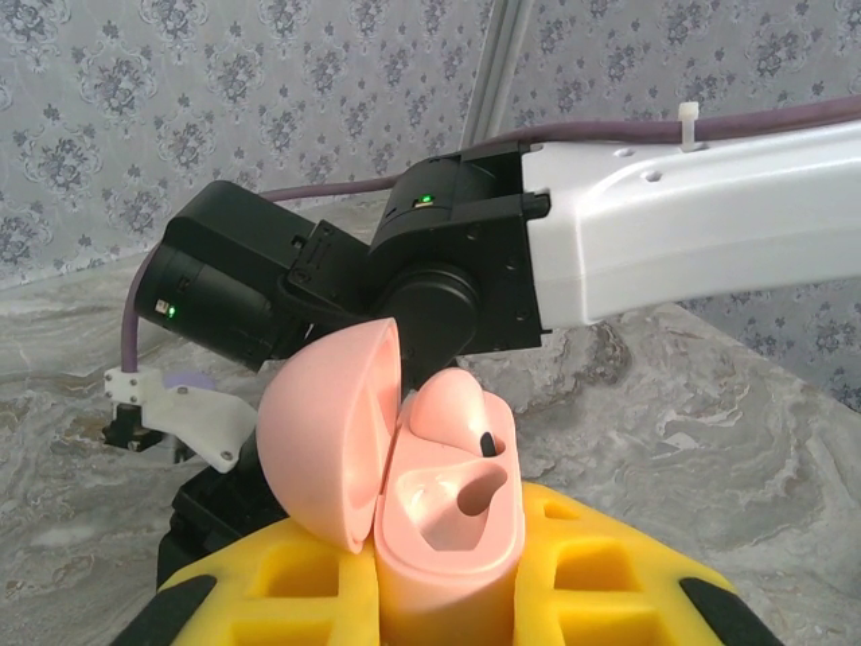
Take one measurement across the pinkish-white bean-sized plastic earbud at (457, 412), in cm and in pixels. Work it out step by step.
True size ≈ 1.3 cm
Opposite edges: (448, 445), (469, 374)
Size in the image = √((469 - 448)² + (445 - 374)²) = 74 px
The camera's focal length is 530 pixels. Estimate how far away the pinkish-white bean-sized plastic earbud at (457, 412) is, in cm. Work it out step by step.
Depth = focal length · true size / size in the image = 530 · 1.3 / 74 = 9.3 cm
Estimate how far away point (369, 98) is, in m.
0.700
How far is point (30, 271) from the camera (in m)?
0.506
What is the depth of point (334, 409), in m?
0.064
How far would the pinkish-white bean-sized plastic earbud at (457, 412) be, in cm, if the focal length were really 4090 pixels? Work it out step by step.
Depth = focal length · true size / size in the image = 4090 · 1.3 / 74 = 71.9 cm
